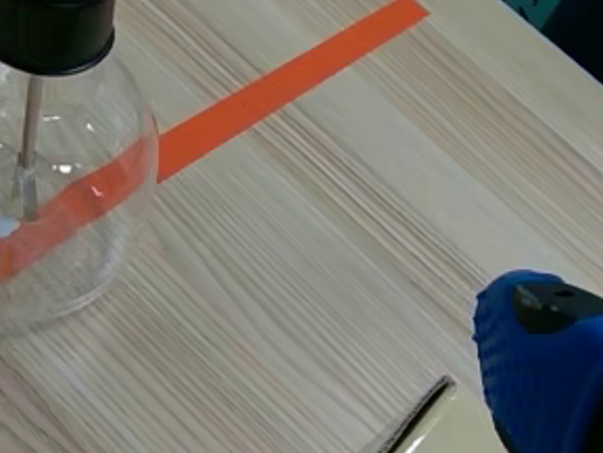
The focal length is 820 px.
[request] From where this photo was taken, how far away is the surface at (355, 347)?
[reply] 352 millimetres
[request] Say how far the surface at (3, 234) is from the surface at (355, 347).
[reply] 159 millimetres
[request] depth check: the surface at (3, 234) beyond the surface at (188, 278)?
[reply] no
